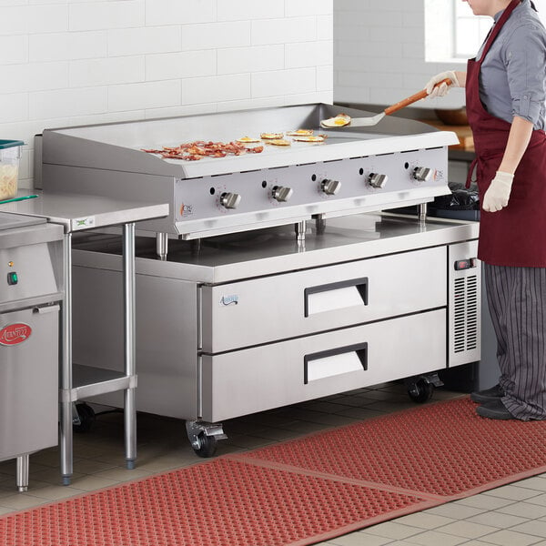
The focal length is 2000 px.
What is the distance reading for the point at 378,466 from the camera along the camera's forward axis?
6803 mm

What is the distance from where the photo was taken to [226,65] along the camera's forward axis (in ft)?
28.2

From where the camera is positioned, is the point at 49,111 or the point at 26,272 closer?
the point at 26,272

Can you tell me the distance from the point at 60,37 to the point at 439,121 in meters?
6.44

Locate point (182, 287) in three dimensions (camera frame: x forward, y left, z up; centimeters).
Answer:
(686, 31, -5)

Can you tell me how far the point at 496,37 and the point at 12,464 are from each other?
7.83 feet

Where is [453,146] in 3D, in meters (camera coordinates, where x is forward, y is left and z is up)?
(13.34, -1.20, 0.84)

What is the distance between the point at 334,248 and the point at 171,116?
4.18ft

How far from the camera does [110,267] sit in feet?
23.3

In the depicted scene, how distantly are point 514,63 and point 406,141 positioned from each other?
67 centimetres

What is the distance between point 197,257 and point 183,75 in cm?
147

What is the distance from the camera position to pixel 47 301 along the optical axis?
245 inches

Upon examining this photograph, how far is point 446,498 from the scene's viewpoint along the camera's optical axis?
631 cm

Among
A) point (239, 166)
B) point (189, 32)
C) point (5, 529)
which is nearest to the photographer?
point (5, 529)

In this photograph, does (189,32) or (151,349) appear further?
(189,32)

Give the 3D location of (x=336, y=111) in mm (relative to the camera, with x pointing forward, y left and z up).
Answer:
(8643, -273, 696)

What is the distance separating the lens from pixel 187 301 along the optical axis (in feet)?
22.4

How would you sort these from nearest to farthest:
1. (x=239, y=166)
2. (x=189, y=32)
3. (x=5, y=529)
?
(x=5, y=529), (x=239, y=166), (x=189, y=32)

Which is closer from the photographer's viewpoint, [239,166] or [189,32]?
[239,166]

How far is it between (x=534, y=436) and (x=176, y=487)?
1531 mm

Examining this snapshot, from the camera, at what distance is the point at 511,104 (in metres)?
7.42

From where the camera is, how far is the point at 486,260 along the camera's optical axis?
7709 mm

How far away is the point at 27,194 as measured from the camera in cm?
705
